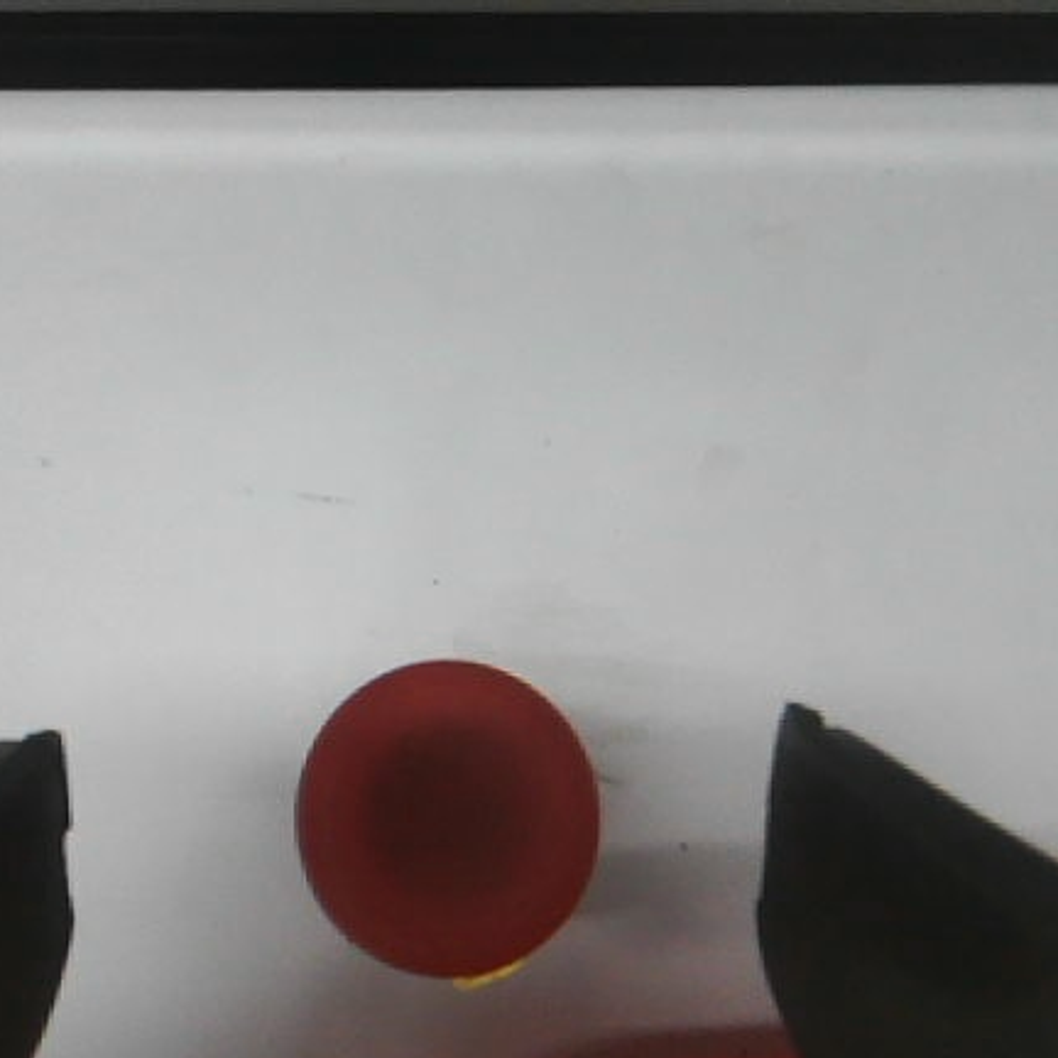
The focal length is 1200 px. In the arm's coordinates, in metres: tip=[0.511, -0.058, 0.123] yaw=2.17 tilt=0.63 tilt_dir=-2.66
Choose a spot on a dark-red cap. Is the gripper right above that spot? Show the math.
Dark-red cap: pixel (449, 816)
Spot straight below the gripper: (385, 880)
Error right in the picture ~ 0.007 m
Error up in the picture ~ 0.007 m
Picture right, in the arm's axes = (cos(yaw), sin(yaw)) = (cos(2.17), sin(2.17)) = (-0.564, 0.826)
Picture up, in the arm's axes = (-sin(yaw), cos(yaw)) = (-0.826, -0.564)
Move = error right * picture right + error up * picture up = 0.007 * (-0.564, 0.826) + 0.007 * (-0.826, -0.564) = (-0.010, 0.002) m
New position = tip + move = (0.511, -0.058) + (-0.010, 0.002) = (0.501, -0.056) m
Distance to move = sqrt((-0.010)**2 + 0.002**2) = 0.010 m
Lined up (within 0.02 m)? 0.010 < 0.02, so yes
